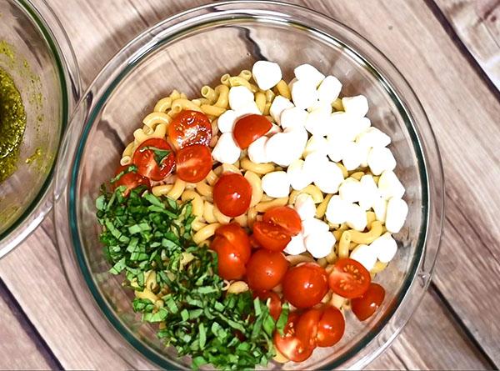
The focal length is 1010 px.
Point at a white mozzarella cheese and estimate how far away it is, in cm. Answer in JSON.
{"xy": [396, 214], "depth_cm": 60.9}
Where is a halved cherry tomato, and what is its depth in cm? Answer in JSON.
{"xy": [292, 342], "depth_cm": 59.3}
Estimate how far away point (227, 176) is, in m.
0.597
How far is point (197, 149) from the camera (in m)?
0.597
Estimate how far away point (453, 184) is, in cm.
64.1
